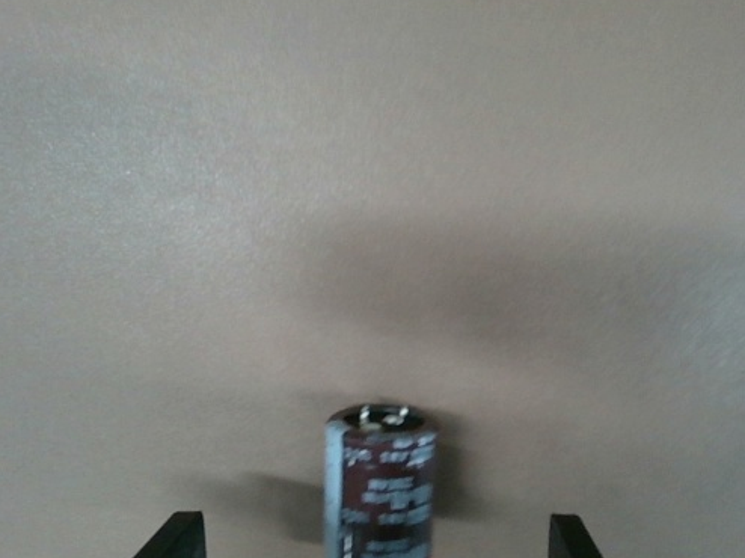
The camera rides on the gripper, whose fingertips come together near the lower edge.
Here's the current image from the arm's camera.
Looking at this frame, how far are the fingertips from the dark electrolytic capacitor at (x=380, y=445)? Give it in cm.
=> The fingertips are 4 centimetres from the dark electrolytic capacitor at (x=380, y=445).
